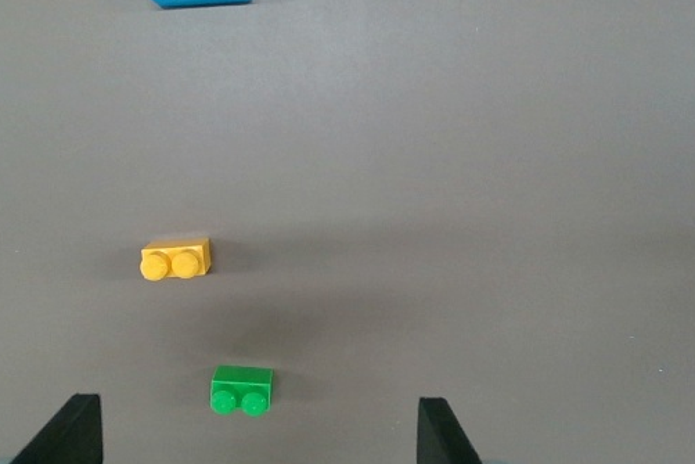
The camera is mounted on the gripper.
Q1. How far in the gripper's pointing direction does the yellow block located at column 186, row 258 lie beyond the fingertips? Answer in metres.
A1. 0.370

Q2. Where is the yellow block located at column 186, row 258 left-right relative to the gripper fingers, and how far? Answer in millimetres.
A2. 100 left

